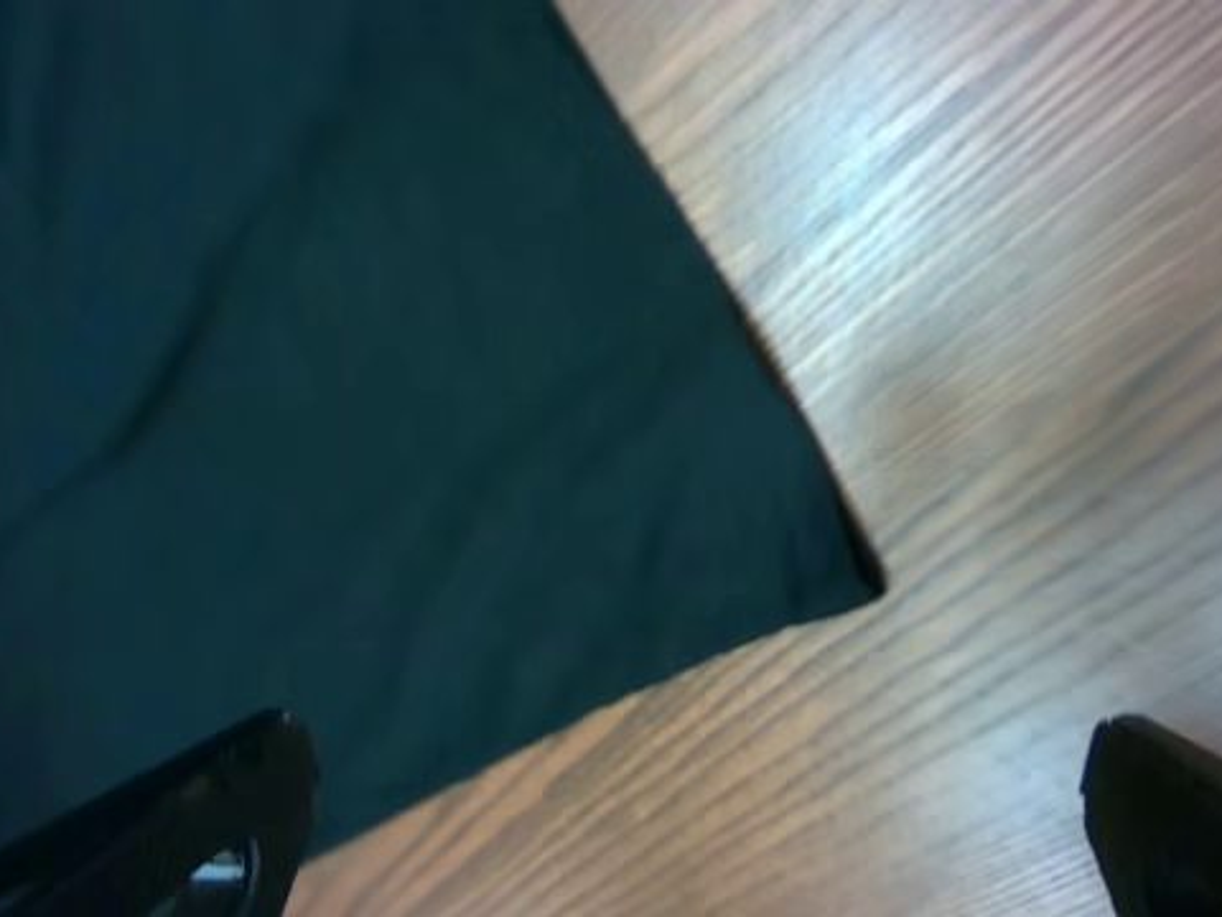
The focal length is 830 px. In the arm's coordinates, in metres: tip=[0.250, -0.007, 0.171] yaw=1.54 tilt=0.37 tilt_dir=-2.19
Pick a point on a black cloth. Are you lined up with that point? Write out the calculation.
Black cloth: at (357, 459)
Spot straight below the gripper: (876, 444)
Gap right in the picture ≈ -0.204 m
Gap up in the picture ≈ -0.021 m
Picture right, in the arm's axes = (cos(yaw), sin(yaw)) = (cos(1.54), sin(1.54)) = (0.031, 1.000)
Picture up, in the arm's axes = (-sin(yaw), cos(yaw)) = (-1.000, 0.031)
Move = gap right * picture right + gap up * picture up = -0.204 * (0.031, 1.000) + (-0.021) * (-1.000, 0.031) = (0.015, -0.205) m
Target = tip + move = (0.250, -0.007) + (0.015, -0.205) = (0.265, -0.212) m
Distance to move = sqrt(0.015^2 + (-0.205)^2) = 0.206 m
Lined up (within 0.02 m)? 0.206 >= 0.02, so no
